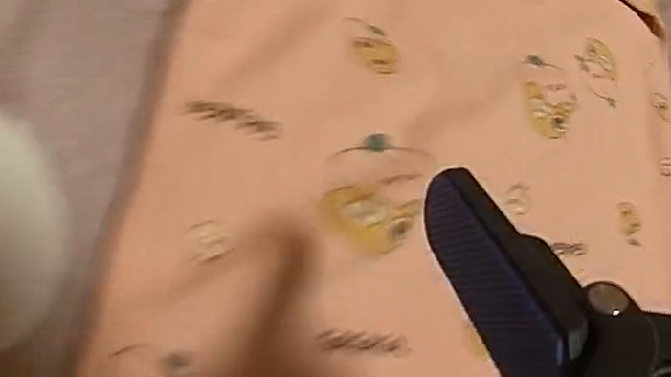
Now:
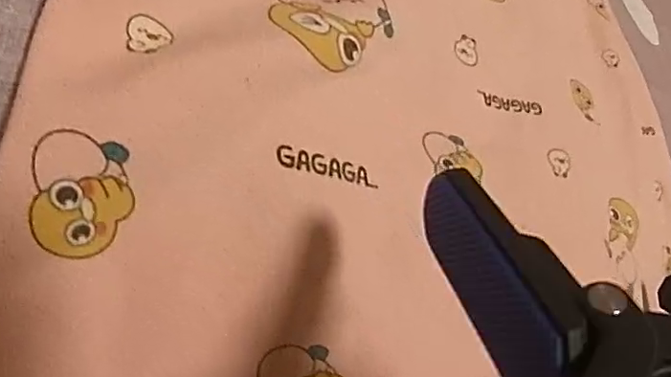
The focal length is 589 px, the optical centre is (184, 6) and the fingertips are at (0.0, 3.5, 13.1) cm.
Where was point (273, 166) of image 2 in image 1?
[314, 352]
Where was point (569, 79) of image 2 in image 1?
[618, 203]
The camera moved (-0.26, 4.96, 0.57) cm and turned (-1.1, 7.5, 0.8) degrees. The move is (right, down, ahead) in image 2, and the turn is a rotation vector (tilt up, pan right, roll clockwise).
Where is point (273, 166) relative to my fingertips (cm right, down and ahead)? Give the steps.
In image 1: (314, 352)
Lens distortion: too large to triangulate
Depth: about 13.1 cm
Right of the camera = (x - centre x) * depth / focal length = (273 - 184) * 13.1 / 589 = 2.0 cm
Down from the camera = (y - centre y) * depth / focal length = (166 - 6) * 13.1 / 589 = 3.6 cm
Offset = (right, down, depth) - fingertips = (2.0, 3.6, 13.1) - (0.0, 3.5, 13.1) = (2.0, 0.1, 0.0) cm
Is that point where the fingertips would close? maybe
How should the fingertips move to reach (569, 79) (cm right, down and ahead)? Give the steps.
In image 1: (618, 203)
Lens distortion: too large to triangulate
Depth: about 21.9 cm
Right of the camera: about 17.0 cm
Down from the camera: about 3.2 cm
Offset = (right, down, depth) - fingertips = (17.0, 3.2, 21.9) - (0.0, 3.5, 13.1) = (17.0, -0.3, 8.8) cm
Is that point where the fingertips would close? no
